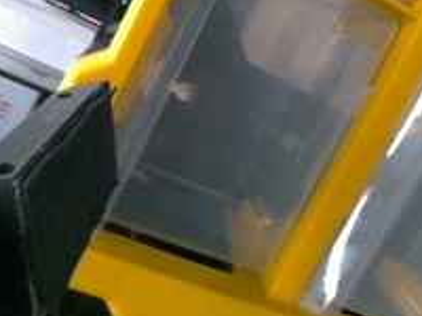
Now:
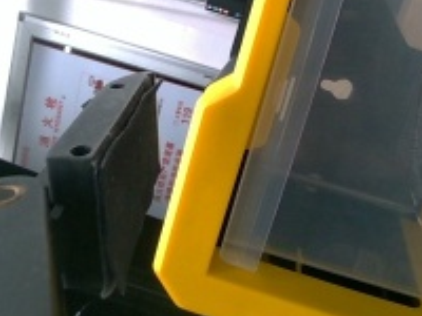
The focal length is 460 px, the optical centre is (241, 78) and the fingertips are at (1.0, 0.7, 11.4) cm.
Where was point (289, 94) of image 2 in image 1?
[155, 76]
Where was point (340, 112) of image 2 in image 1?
[182, 112]
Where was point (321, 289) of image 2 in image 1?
[152, 254]
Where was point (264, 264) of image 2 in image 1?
[106, 232]
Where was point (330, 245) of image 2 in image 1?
[162, 220]
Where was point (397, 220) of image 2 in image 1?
[221, 207]
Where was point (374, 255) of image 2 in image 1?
[199, 232]
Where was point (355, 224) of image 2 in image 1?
[188, 203]
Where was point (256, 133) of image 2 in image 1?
[119, 105]
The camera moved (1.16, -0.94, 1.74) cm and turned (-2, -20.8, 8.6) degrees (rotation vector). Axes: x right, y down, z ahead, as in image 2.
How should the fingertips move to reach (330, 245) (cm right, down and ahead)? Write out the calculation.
In image 1: (162, 220)
Lens distortion: small
Without the rotation = (162, 220) rotated by (2, 20.8, -8.6) degrees = (351, 202)
Parallax in y = 202 - 245 = -43 px
Pixels from centre = 202 - 78 = 124 px
Depth = (focal length · move down - pixels from centre · move ahead) / parallax = (460 · (-0.94) - 124 · 1.74) / (-43) = (-432.4 - 215.76) / (-43) = -648.16 / (-43) = 15.1 cm
Right of the camera = (x - centre x) · depth / focal length = (330 - 241) · 15.1 / 460 = 2.9 cm
Down from the camera = (y - centre y) · depth / focal length = (245 - 78) · 15.1 / 460 = 5.5 cm
From the fingertips = (right, down, depth) - fingertips = (2.9, 5.5, 15.1) - (1.0, 0.7, 11.4) = (1.9, 4.8, 3.7) cm
Would closing now pinch that exact spot? no
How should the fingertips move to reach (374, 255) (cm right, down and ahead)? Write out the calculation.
In image 1: (199, 232)
Lens distortion: small
Without the rotation = (199, 232) rotated by (2, 20.8, -8.6) degrees = (392, 212)
Parallax in y = 212 - 255 = -43 px
Pixels from centre = 212 - 78 = 134 px
Depth = (focal length · move down - pixels from centre · move ahead) / parallax = (460 · (-0.94) - 134 · 1.74) / (-43) = (-432.4 - 233.16) / (-43) = -665.56 / (-43) = 15.5 cm
Right of the camera = (x - centre x) · depth / focal length = (374 - 241) · 15.5 / 460 = 4.5 cm
Down from the camera = (y - centre y) · depth / focal length = (255 - 78) · 15.5 / 460 = 6.0 cm
From the fingertips = (right, down, depth) - fingertips = (4.5, 6.0, 15.5) - (1.0, 0.7, 11.4) = (3.5, 5.3, 4.1) cm
Would closing now pinch that exact spot? no
